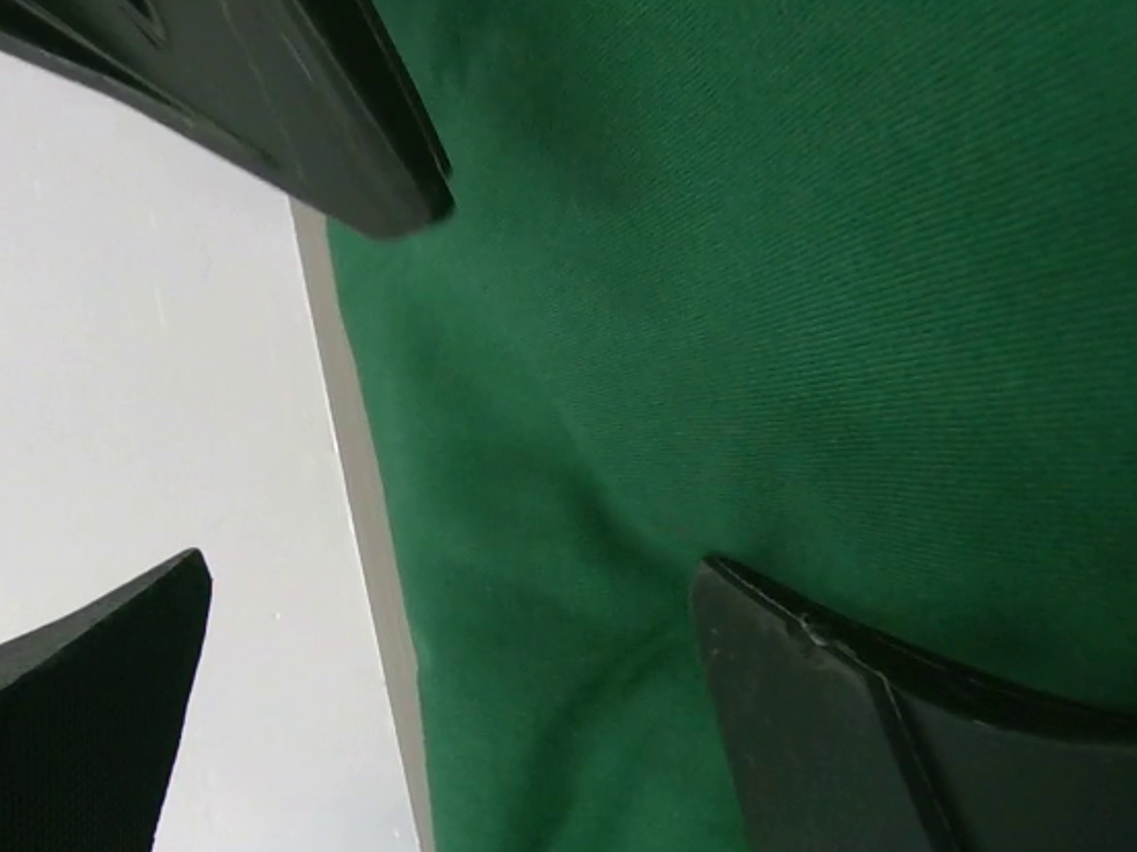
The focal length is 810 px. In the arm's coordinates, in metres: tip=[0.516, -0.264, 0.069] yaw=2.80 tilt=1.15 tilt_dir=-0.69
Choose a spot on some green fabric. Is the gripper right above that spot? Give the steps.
Green fabric: pixel (773, 293)
Where the gripper would land: (625, 521)
Offset right in the image ≈ 0.023 m
Offset up in the image ≈ 0.055 m
Image right, in the arm's axes = (cos(yaw), sin(yaw)) = (cos(2.80), sin(2.80)) = (-0.942, 0.335)
Image up, in the arm's axes = (-sin(yaw), cos(yaw)) = (-0.335, -0.942)
Move = offset right × image right + offset up × image up = 0.023 × (-0.942, 0.335) + 0.055 × (-0.335, -0.942) = (-0.040, -0.044) m
New position = tip + move = (0.516, -0.264) + (-0.040, -0.044) = (0.476, -0.308) m
Length of the move = √((-0.040)² + (-0.044)²) = 0.059 m
Lined up (within 0.02 m)? 0.059 ≥ 0.02, so no
